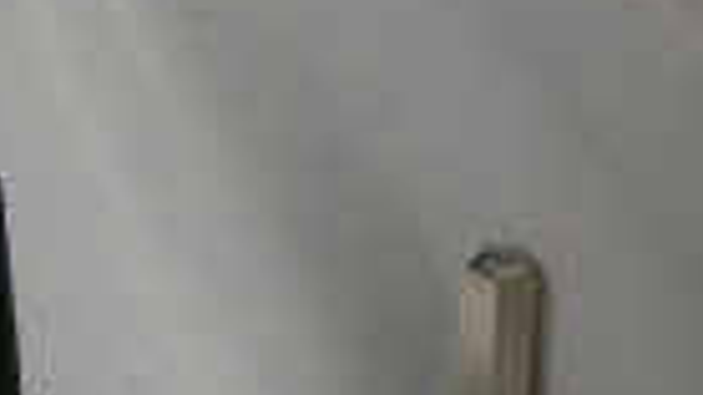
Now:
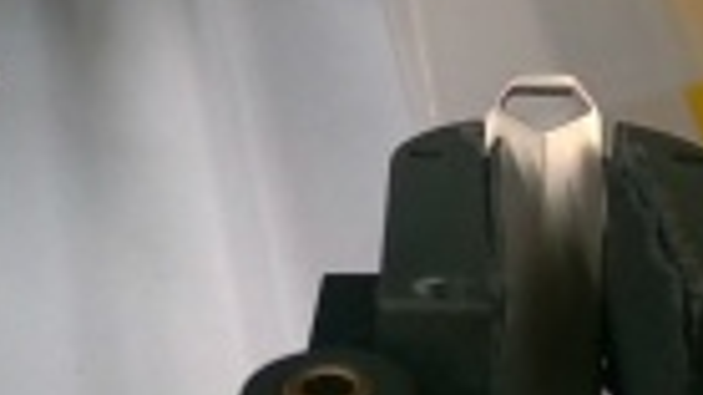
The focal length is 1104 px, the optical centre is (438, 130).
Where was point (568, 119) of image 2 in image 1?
moved
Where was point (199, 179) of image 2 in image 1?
out of view
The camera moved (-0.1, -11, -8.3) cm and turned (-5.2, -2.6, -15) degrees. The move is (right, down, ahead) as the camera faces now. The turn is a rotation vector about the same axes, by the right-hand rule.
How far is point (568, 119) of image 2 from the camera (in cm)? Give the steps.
In image 1: it moved, so can't triangulate
Depth ≈ 9.3 cm
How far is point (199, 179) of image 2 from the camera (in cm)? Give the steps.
In image 1: out of view, so can't triangulate
Depth ≈ 31.9 cm
